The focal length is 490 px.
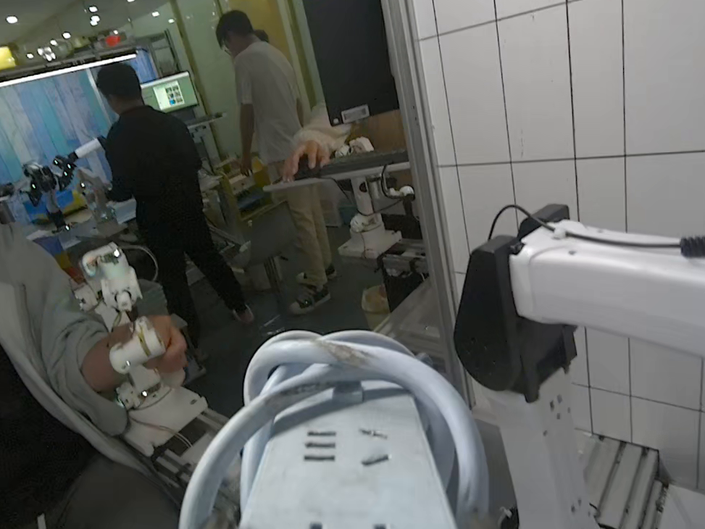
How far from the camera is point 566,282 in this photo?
0.339 metres

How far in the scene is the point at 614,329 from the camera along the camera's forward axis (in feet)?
1.068

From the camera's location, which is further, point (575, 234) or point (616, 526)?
point (616, 526)

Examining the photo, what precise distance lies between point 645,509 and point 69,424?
902mm

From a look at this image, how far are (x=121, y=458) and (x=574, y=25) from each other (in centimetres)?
94.8

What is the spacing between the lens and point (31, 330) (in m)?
0.815

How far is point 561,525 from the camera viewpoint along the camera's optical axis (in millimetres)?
433

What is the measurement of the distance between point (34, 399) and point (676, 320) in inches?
36.51

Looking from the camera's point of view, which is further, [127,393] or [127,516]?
[127,393]

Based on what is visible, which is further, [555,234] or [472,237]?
[472,237]

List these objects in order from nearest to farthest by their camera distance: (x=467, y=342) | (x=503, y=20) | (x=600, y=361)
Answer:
(x=467, y=342)
(x=503, y=20)
(x=600, y=361)

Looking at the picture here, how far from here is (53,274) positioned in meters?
0.861

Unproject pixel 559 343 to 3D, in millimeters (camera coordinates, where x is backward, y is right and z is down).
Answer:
(-397, 168, 60)

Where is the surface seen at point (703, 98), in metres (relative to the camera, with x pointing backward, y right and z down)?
(-0.505, 0.364, -0.160)

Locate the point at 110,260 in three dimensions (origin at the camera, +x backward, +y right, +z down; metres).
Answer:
(-0.714, -0.357, -0.006)

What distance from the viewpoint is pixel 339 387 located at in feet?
0.489

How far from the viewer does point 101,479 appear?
881 mm

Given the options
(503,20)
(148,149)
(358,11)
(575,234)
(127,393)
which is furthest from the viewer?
(148,149)

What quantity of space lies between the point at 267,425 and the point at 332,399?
21mm

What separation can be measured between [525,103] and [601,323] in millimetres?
366

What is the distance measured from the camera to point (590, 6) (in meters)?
0.529

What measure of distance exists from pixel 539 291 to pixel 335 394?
25.2 centimetres

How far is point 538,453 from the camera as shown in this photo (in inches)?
16.32
